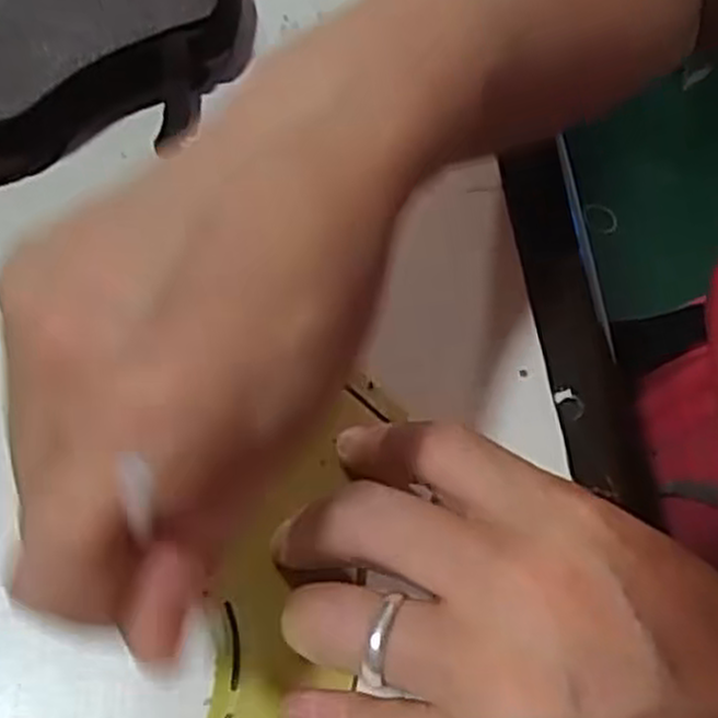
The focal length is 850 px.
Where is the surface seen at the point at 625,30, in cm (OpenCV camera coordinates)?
(8.4, -10.3, 26.6)

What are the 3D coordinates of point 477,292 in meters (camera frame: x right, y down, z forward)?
(0.042, -0.023, 0.299)

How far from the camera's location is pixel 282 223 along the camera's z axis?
177mm

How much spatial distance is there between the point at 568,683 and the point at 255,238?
11.3cm

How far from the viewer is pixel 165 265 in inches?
6.50

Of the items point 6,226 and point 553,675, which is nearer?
point 553,675

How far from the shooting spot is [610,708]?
17.2 centimetres

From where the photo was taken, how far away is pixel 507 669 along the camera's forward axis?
0.582ft

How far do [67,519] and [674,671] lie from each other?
12.7 centimetres

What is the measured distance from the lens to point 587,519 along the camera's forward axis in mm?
198

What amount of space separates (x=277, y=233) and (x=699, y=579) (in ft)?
0.40

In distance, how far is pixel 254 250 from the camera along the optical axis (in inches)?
6.79

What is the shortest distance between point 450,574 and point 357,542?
0.02 meters

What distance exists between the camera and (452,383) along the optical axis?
0.28 meters

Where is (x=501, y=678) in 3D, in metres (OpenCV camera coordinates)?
(0.030, 0.067, 0.177)

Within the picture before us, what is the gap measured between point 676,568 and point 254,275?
4.54 inches

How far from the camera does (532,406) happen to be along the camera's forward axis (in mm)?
280

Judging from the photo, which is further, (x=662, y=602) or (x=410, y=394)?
(x=410, y=394)

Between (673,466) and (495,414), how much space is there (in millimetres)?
108

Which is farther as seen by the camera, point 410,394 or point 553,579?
point 410,394

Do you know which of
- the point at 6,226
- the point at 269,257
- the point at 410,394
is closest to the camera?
the point at 269,257

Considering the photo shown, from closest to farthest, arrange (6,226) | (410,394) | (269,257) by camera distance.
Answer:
(269,257) < (410,394) < (6,226)

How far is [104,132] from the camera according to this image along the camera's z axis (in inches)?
12.69
